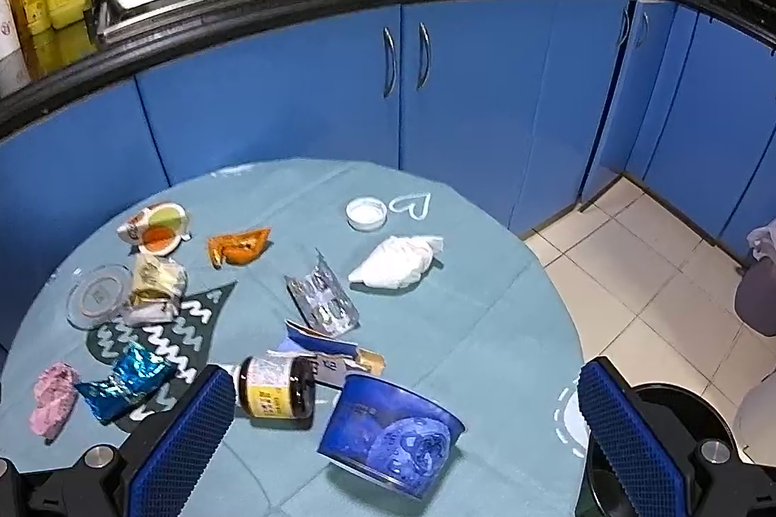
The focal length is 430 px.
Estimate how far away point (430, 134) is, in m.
0.741
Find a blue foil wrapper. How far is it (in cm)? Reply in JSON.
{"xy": [127, 383], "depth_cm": 27.0}
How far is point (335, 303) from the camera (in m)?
0.352
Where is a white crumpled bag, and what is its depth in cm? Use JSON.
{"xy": [397, 263], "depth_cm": 36.4}
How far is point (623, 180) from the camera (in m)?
1.521
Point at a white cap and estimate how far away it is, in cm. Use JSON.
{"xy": [367, 214], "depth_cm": 43.1}
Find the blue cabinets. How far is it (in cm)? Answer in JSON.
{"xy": [477, 96], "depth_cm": 75.7}
